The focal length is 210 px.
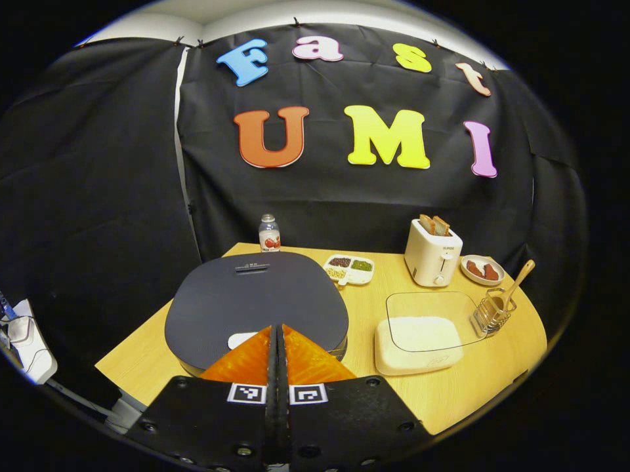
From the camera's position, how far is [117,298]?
1.729 feet

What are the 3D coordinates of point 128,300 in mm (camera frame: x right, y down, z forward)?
(-770, 318, 576)

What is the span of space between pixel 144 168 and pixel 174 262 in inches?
19.93

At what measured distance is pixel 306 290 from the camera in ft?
0.752

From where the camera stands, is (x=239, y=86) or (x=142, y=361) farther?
(x=239, y=86)

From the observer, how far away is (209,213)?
0.837 meters

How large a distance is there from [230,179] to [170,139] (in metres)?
0.368

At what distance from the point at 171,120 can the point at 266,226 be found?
731 millimetres

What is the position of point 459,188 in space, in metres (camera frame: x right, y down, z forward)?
(0.616, -0.221, 0.707)

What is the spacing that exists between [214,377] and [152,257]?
0.899 meters

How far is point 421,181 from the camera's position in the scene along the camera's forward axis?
0.726 m

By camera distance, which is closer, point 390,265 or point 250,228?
point 390,265

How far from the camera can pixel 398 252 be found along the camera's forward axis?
837 mm

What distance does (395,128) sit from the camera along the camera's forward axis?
663 mm

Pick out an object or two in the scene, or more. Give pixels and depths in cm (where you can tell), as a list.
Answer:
- small plate (482,269)
- white rice box (419,341): 31.5 cm
- wooden table (456,386)
- wooden spoon (512,283)
- white toaster (432,253): 47.6 cm
- small bottle (270,235): 58.4 cm

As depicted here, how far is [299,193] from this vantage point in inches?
30.68

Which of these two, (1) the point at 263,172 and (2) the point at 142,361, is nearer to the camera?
(2) the point at 142,361

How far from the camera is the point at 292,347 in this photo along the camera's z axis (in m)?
0.106
